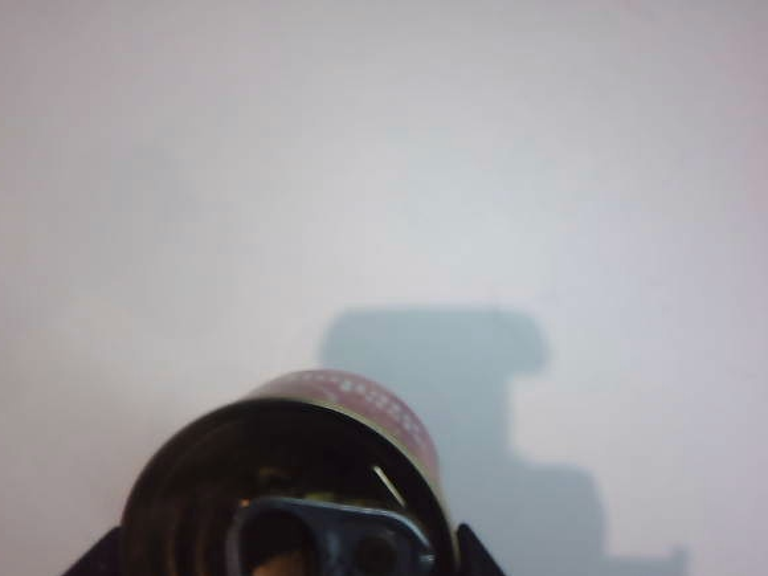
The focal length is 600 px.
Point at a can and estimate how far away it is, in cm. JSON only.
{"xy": [286, 515], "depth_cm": 9.3}
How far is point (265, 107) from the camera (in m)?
0.28
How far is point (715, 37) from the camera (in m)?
0.27
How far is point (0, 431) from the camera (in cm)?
24.9
